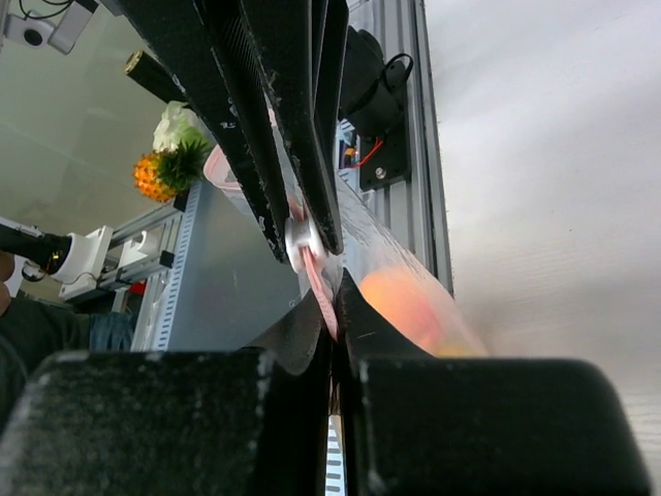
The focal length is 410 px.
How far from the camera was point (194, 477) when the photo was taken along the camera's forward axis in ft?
0.129

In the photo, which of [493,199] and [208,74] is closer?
[208,74]

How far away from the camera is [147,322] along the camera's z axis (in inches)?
29.39

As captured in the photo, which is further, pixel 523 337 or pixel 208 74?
pixel 523 337

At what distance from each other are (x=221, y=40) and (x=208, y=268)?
25.49 inches

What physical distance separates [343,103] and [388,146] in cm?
8.4

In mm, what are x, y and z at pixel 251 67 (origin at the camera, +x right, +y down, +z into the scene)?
(-19, -38, 93)

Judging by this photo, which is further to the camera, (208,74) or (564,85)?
(564,85)

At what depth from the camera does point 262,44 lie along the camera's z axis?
8.7 cm

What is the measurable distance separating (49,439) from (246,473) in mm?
20

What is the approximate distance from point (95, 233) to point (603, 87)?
104.0 cm

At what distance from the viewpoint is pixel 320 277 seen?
0.121 metres

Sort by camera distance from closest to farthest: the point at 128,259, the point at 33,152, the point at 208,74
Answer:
the point at 208,74 < the point at 128,259 < the point at 33,152

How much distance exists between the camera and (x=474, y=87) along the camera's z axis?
1.599 ft

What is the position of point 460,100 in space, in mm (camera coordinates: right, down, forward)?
(155, -163, 493)

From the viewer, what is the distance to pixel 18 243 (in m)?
0.871

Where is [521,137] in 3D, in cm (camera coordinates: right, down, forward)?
(19.8, -10.0, 42.0)

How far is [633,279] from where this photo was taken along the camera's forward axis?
308 mm

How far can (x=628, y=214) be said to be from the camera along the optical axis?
328 mm

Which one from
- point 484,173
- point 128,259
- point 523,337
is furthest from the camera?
point 128,259

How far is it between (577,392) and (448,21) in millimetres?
627

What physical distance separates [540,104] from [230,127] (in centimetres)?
42.0

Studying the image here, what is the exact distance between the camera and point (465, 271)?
40.1cm
